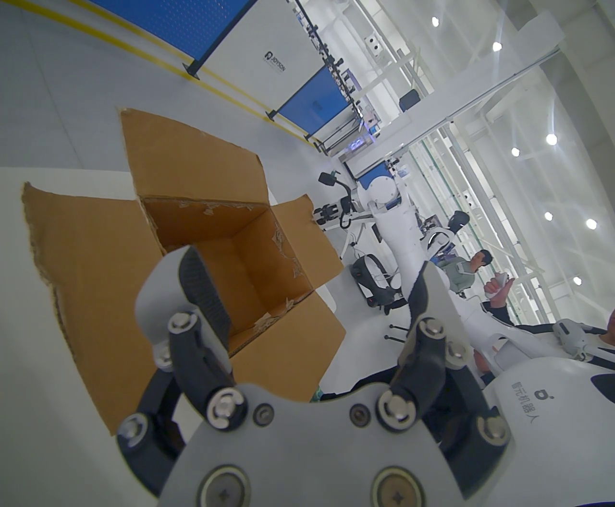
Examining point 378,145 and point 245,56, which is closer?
point 245,56

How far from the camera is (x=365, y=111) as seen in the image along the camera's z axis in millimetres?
4985

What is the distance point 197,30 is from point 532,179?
242.38 inches

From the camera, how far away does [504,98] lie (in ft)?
13.662

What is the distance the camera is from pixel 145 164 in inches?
11.73

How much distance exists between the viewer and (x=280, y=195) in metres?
2.472

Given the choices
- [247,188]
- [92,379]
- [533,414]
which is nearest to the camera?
[92,379]

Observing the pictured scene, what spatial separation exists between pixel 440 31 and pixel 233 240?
597.4 centimetres

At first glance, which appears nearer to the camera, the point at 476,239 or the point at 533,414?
the point at 533,414

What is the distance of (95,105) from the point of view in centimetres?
109.5

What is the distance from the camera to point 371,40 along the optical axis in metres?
4.224

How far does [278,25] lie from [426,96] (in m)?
3.596

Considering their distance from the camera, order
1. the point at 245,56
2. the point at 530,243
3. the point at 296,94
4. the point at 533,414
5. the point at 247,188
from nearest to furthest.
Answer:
the point at 533,414 < the point at 247,188 < the point at 245,56 < the point at 296,94 < the point at 530,243

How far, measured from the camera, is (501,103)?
14.057 ft

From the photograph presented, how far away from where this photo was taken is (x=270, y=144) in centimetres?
281.6

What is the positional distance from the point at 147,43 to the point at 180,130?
217.5 cm

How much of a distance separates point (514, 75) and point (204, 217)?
16.076 ft

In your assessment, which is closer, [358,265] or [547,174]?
[358,265]

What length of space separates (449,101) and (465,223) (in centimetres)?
317.9

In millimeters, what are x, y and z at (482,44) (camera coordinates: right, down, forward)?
(2813, -3457, 3422)

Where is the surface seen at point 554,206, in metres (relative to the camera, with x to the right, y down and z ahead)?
(4.942, -0.971, 4.330)

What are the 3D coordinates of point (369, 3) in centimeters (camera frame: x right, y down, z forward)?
(106.4, -458.7, 387.7)

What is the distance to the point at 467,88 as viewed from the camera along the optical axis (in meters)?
3.782
